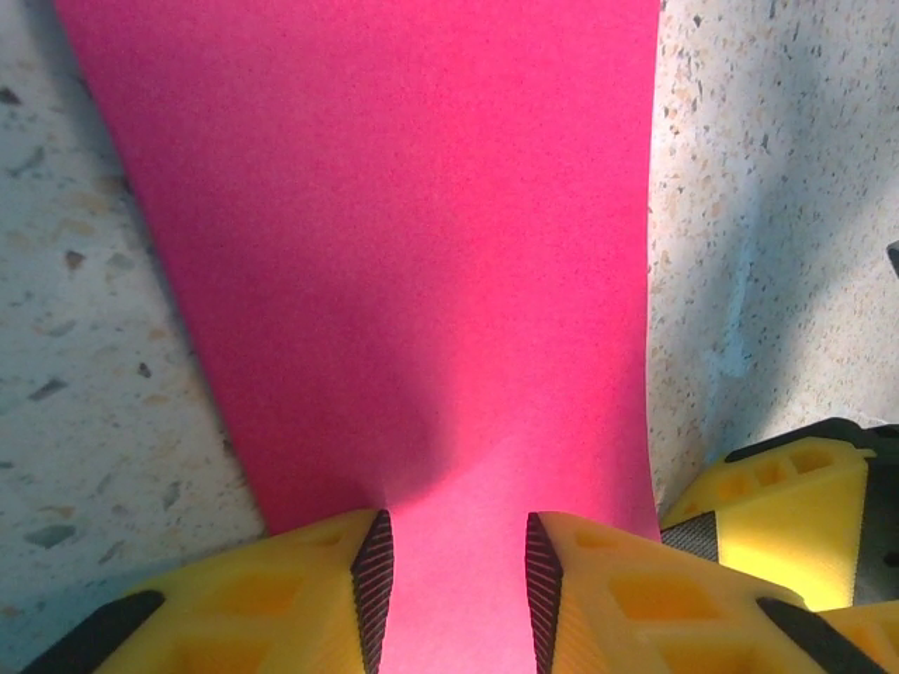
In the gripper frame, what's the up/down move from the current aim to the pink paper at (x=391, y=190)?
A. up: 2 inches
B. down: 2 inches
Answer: A. up: 2 inches
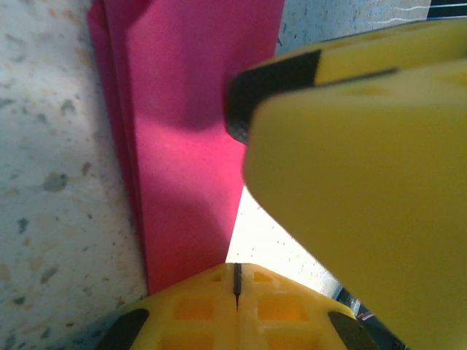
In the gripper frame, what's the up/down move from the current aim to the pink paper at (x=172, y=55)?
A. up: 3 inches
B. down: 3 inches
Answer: A. up: 3 inches
